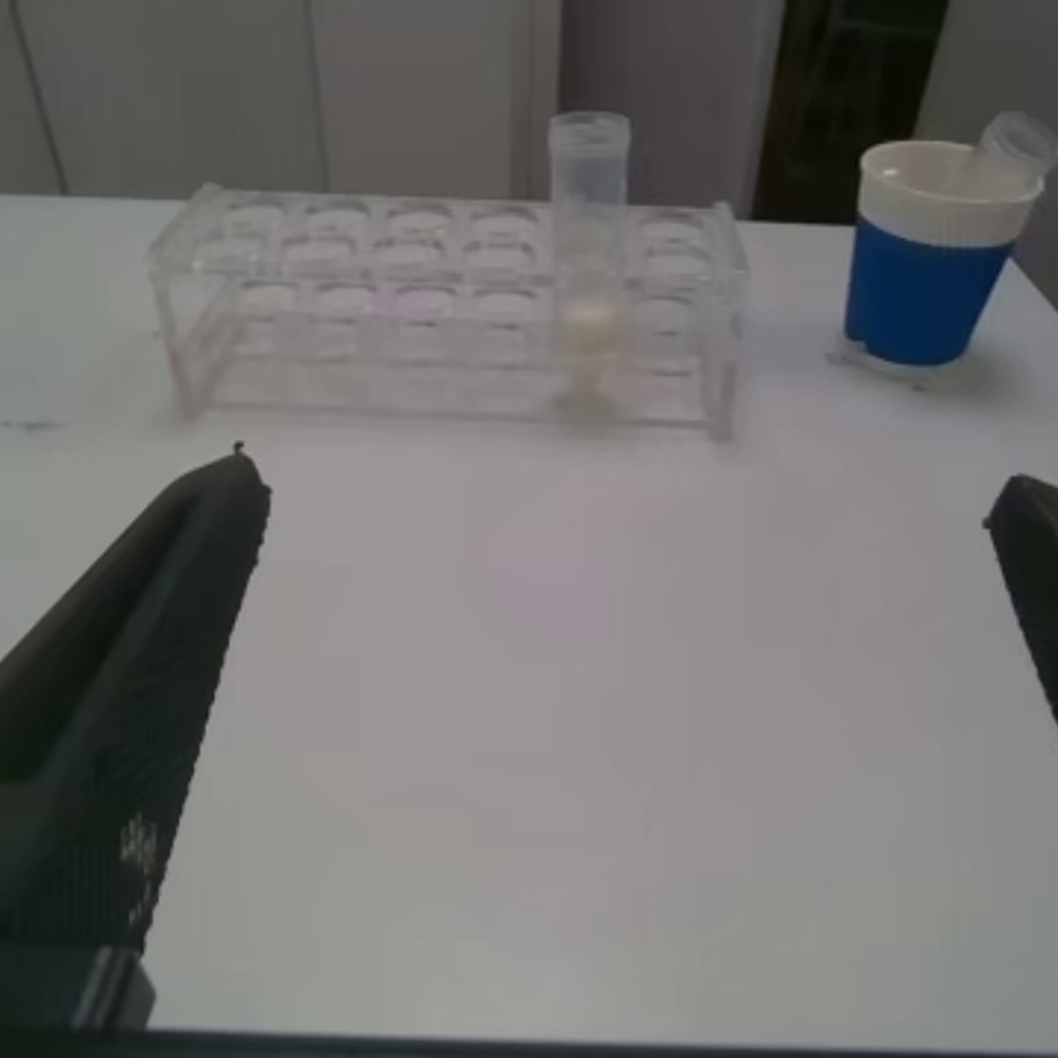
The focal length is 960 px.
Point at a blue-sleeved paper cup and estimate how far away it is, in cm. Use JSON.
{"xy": [938, 221], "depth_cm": 40.1}
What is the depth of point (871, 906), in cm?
24.9
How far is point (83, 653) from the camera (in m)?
0.088
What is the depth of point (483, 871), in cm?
25.4
